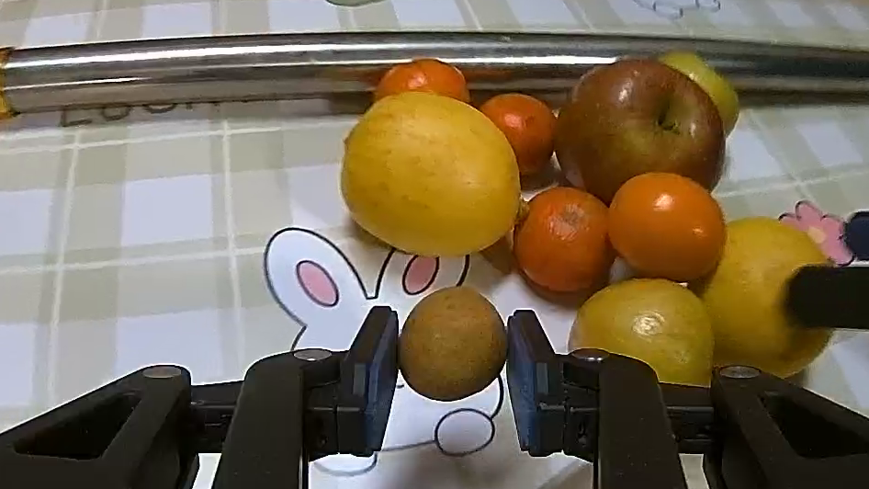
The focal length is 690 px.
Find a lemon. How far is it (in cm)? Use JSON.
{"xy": [427, 176], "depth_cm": 21.9}
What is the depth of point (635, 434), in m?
0.077
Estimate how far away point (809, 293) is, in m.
0.181
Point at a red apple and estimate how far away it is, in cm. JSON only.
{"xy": [632, 118], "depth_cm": 23.7}
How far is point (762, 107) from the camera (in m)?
0.350
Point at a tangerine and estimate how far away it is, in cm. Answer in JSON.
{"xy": [668, 226], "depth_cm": 20.7}
